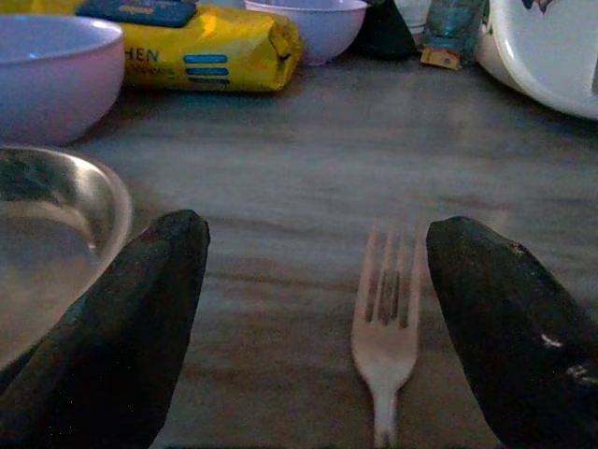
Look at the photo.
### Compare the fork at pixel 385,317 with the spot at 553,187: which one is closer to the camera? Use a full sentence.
For the fork at pixel 385,317 versus the spot at 553,187, closer to the camera is the fork at pixel 385,317.

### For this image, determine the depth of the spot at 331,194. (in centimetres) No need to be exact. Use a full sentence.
In camera coordinates, the spot at 331,194 has a depth of 21 cm.

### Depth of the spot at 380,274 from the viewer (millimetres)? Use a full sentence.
The camera sees the spot at 380,274 at a depth of 156 mm.

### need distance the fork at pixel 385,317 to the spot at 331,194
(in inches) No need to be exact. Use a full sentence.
The actual distance between the fork at pixel 385,317 and the spot at 331,194 is close to 3 in.

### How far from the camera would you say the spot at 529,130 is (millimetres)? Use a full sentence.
From the viewpoint of this photo, the spot at 529,130 is 289 mm away.

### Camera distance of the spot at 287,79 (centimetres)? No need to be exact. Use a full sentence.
In camera coordinates, the spot at 287,79 has a depth of 32 cm.

